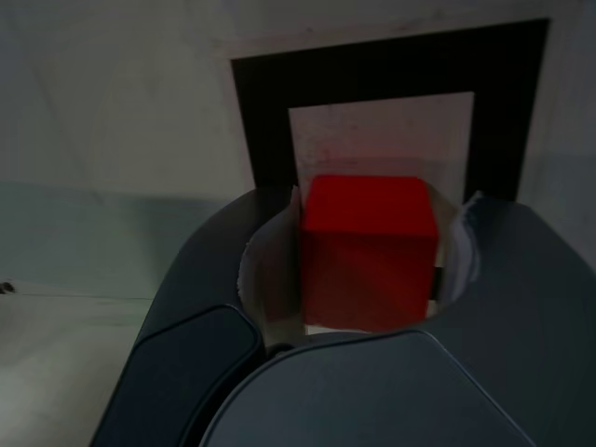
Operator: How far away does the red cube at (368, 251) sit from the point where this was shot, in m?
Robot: about 0.108 m
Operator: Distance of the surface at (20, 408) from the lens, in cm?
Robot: about 29.1 cm
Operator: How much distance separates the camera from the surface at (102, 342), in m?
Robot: about 0.223 m
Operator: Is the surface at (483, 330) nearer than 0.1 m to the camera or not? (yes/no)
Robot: yes
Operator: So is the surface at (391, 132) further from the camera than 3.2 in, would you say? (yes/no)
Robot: yes
